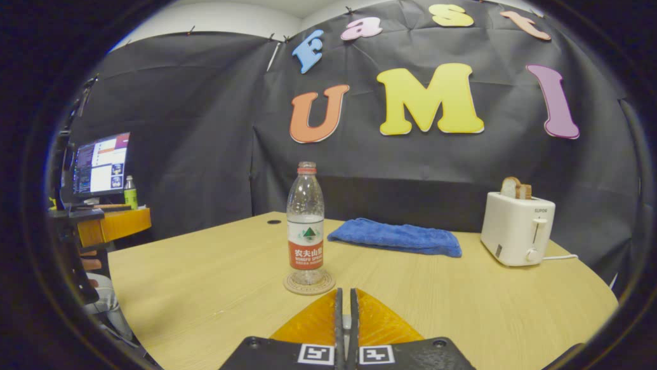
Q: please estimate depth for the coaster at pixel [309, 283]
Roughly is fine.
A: approximately 0.30m
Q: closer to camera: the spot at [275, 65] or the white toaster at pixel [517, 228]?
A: the white toaster at pixel [517, 228]
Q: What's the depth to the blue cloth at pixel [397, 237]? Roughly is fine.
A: approximately 0.49m
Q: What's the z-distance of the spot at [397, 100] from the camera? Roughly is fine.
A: approximately 0.65m
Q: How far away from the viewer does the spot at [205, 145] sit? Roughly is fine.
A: approximately 0.94m
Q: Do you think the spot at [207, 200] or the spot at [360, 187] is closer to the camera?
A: the spot at [360, 187]
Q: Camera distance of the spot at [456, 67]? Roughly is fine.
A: approximately 0.49m
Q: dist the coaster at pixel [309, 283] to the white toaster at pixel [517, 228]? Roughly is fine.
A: approximately 0.43m
